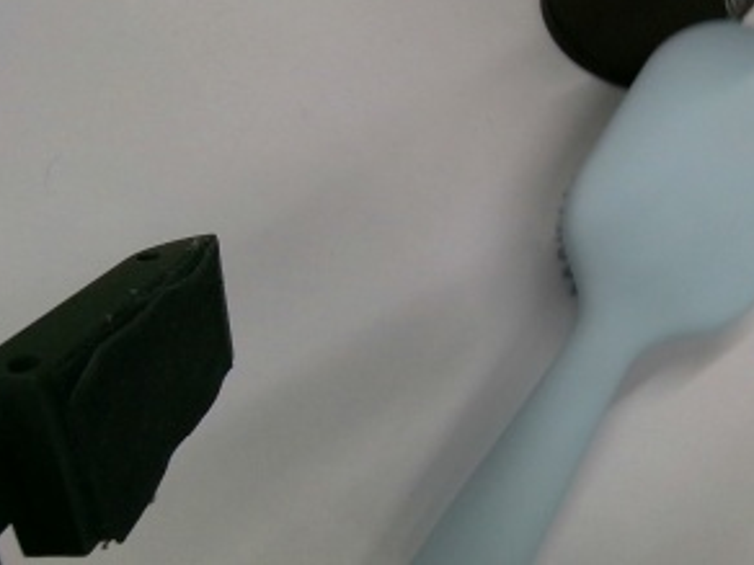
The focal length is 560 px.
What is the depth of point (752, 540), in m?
0.188
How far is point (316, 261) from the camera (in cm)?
20.2
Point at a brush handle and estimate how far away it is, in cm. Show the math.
Location: (494, 525)
Endpoints: (504, 432), (572, 475)
Size in pixels = √((572 − 504)² + (475 − 432)²) = 80 px
Actual size ≈ 2.3 cm
Depth = focal length × actual size ÷ size in pixels = 560 × 2.3 ÷ 80 = 16.1 cm
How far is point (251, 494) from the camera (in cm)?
17.7
